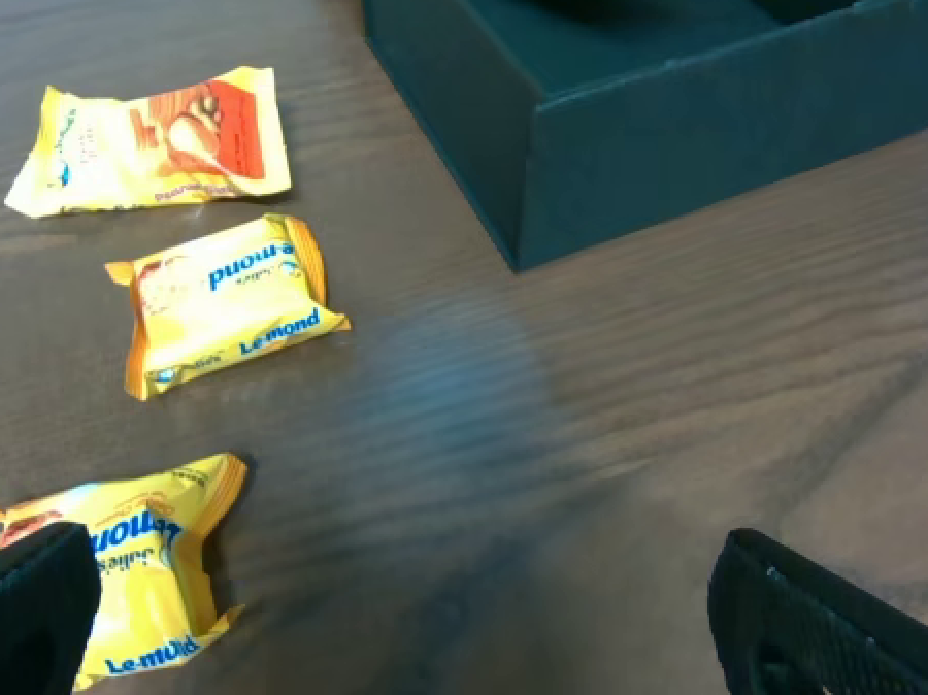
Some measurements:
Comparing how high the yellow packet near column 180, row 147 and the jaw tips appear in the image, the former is higher.
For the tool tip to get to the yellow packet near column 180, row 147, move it 0.091 m to the left, 0.016 m up and 0.214 m forward.
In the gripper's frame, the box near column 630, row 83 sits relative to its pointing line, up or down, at 0.049 m up.
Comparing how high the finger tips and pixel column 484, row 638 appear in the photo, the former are higher.
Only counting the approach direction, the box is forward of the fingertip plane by 0.144 m.
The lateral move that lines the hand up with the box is 0.071 m to the right.
